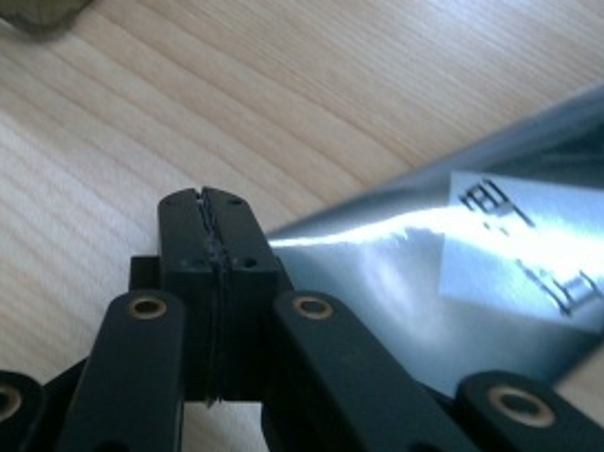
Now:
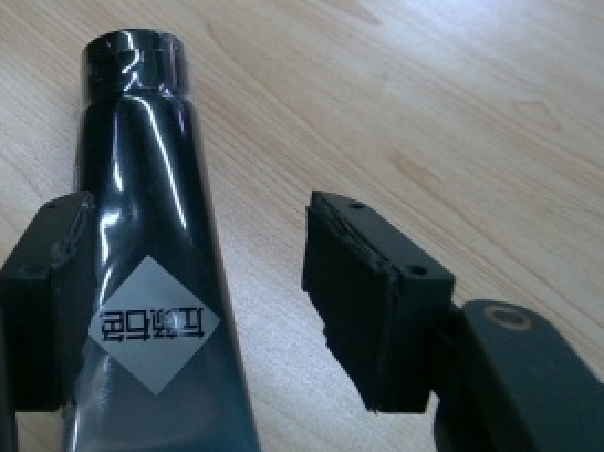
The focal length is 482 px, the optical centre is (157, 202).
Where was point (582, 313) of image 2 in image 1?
out of view
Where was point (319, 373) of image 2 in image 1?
out of view
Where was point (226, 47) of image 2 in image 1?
[585, 1]
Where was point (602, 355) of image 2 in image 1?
out of view
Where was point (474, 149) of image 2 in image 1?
out of view
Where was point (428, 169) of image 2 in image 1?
out of view
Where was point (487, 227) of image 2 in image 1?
out of view
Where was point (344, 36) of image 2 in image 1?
out of view
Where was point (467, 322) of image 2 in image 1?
on the gripper
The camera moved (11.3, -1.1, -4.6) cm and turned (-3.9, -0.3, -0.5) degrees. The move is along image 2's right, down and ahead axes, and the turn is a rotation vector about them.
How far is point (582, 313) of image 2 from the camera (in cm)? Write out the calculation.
Same point in image 1: out of view, so can't triangulate
Depth: about 16.8 cm
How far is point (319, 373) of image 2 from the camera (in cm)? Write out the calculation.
Same point in image 1: out of view, so can't triangulate
Depth: about 15.6 cm
